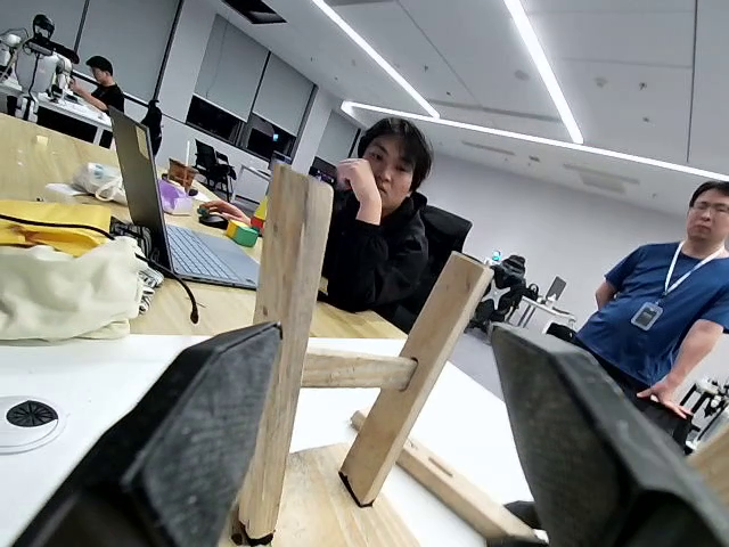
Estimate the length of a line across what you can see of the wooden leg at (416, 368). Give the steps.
True span ≈ 21.0 cm
Endpoints: (352, 494), (473, 260)
Span in pixels = sqrt((473 - 352)^2 + (494 - 260)^2) = 263 px
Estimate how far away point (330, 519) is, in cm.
25.8
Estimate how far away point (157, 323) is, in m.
0.431
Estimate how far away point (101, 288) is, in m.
0.354
